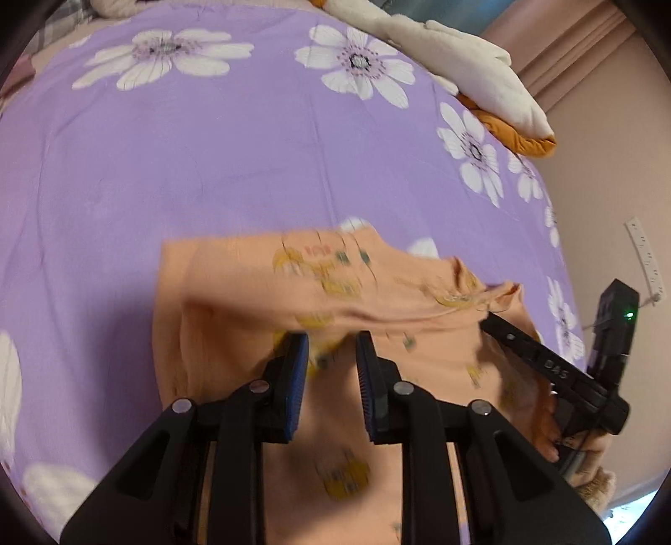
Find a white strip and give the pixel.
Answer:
[646, 255]

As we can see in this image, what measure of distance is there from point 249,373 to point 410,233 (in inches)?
7.00

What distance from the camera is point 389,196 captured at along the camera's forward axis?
232 millimetres

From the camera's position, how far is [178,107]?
0.510 feet

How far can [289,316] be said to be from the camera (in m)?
0.122

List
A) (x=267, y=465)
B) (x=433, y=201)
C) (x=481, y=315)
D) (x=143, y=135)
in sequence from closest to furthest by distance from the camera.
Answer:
1. (x=267, y=465)
2. (x=143, y=135)
3. (x=481, y=315)
4. (x=433, y=201)

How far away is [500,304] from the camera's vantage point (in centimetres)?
22.9

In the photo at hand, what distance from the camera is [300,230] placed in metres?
0.161

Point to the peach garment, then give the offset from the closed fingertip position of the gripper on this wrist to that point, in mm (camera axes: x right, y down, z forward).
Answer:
[251, 285], offset (-41, -29, -10)

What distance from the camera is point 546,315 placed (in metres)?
0.363

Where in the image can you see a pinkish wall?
[609, 126]

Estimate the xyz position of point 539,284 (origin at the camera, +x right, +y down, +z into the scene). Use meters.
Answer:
(0.402, 0.021, 0.394)

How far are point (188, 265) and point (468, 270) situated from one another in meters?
0.235

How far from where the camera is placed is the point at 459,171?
1.214 ft

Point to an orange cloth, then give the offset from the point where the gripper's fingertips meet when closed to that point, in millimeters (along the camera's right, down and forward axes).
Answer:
(523, 138), offset (521, -410, 369)

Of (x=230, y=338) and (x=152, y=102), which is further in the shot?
(x=152, y=102)

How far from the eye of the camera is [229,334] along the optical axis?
109mm

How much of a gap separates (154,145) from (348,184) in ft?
0.531

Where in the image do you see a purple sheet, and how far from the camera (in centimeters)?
(209,168), 14.9 centimeters

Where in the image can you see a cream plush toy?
(473, 63)

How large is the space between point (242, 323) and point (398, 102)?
1.375 ft

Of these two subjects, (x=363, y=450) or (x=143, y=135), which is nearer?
(x=363, y=450)

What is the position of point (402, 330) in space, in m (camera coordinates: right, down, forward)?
(0.041, 0.036, 0.155)
